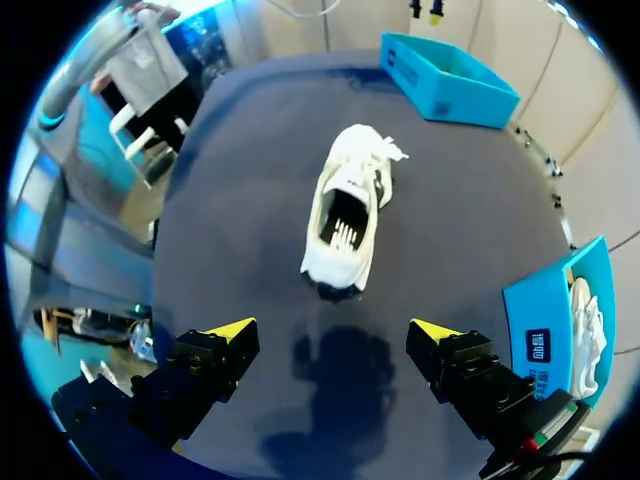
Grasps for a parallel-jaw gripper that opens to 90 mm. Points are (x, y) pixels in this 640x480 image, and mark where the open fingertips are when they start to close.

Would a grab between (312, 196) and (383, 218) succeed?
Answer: Yes

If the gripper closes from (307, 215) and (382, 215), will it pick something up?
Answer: Yes

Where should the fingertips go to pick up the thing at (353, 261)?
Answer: [[313, 192], [382, 219]]

